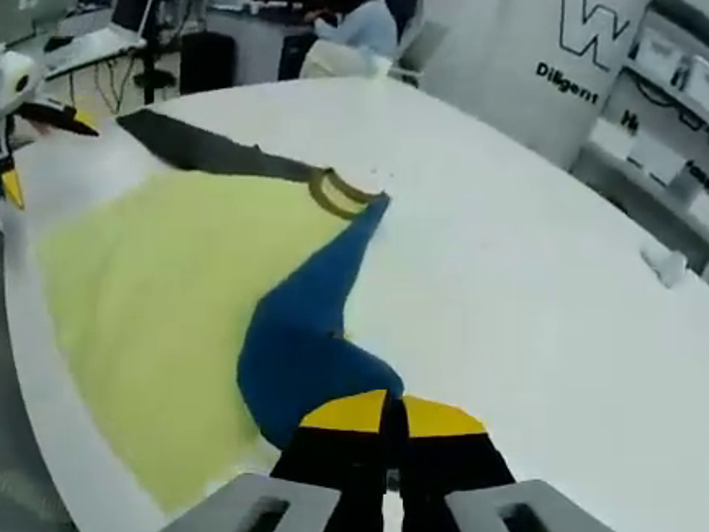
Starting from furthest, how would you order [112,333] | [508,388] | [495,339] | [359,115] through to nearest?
[359,115] > [495,339] > [508,388] > [112,333]

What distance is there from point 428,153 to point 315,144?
24.2 cm

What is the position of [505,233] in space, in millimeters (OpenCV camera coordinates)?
(247, -51, 530)

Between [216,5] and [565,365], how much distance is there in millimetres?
3202

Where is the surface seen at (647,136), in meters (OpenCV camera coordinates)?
(1.747, -0.742, 1.411)

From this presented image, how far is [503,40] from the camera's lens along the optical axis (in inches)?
79.38

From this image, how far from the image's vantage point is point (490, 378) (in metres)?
0.329

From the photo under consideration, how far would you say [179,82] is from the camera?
2.347 m

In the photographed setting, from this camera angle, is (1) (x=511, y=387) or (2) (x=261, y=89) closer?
(1) (x=511, y=387)

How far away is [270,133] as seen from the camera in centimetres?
60.1

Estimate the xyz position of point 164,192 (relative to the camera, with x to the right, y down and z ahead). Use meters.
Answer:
(-0.262, -0.094, 0.415)

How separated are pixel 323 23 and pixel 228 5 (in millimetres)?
1042

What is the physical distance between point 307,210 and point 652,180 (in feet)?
6.890

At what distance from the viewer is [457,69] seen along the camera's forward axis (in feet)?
7.270

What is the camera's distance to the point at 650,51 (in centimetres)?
105.7

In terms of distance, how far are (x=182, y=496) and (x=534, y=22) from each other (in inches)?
113.56

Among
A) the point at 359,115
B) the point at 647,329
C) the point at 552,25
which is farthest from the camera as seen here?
the point at 552,25

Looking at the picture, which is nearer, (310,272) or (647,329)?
(310,272)

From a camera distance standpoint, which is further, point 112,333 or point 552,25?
point 552,25

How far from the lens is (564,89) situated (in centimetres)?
191.7

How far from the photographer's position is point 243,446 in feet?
0.777

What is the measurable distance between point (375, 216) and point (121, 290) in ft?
1.075

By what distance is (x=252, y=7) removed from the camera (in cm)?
202.8
